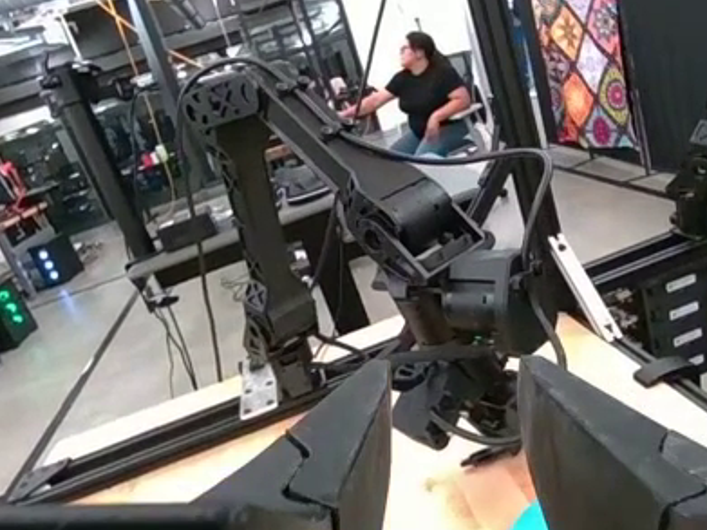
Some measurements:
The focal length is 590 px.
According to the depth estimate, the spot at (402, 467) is 57.9 cm from the camera.
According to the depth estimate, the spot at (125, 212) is 121.2 cm from the camera.
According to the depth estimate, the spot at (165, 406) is 86.6 cm from the camera.
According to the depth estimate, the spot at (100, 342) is 400.2 cm from the camera.
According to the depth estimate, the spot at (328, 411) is 8.1 cm from the camera.
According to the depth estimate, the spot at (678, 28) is 291.3 cm from the camera.
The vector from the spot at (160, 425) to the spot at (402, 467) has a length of 39.2 cm.
